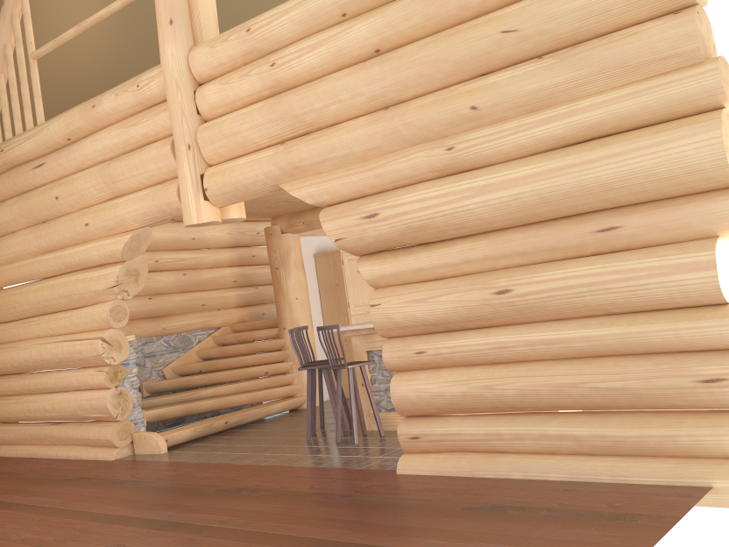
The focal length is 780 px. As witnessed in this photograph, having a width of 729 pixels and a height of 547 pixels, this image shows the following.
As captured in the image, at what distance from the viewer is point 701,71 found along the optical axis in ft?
16.9

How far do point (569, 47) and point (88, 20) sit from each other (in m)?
6.48

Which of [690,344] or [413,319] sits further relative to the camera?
[413,319]

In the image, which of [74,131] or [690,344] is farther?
[74,131]

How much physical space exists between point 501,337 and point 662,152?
183 cm

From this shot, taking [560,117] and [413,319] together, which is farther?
[413,319]

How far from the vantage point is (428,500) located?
18.9 feet

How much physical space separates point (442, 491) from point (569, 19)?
3.62m

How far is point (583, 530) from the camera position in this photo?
181 inches

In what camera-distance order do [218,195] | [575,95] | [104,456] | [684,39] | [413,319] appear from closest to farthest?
[684,39]
[575,95]
[413,319]
[218,195]
[104,456]

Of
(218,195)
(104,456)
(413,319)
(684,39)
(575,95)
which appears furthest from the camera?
(104,456)

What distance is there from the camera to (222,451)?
9.17m

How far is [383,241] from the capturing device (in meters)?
6.81

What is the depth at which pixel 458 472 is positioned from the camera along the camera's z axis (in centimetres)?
635

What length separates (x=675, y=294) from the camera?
17.3ft

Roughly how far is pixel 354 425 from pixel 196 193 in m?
3.03

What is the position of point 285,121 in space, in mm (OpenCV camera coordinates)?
(-763, -1460, 7489)

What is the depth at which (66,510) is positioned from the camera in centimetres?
708

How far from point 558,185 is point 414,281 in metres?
1.65

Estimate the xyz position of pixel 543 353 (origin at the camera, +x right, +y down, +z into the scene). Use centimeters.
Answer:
(137, 61, 595)

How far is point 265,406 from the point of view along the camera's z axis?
37.3ft

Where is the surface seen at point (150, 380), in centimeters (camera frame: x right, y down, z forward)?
(-321, 161, 1158)

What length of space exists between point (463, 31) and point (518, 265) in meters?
1.90
